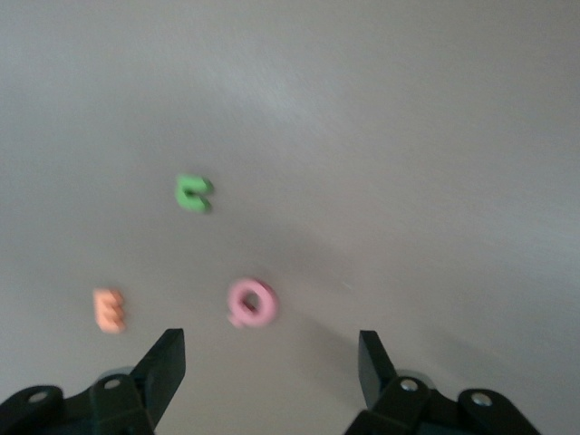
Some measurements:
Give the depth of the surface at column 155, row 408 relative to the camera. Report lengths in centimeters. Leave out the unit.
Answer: 12.2
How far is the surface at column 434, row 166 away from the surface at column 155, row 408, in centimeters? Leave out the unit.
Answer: 19.2
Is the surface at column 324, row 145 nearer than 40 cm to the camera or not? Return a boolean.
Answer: True
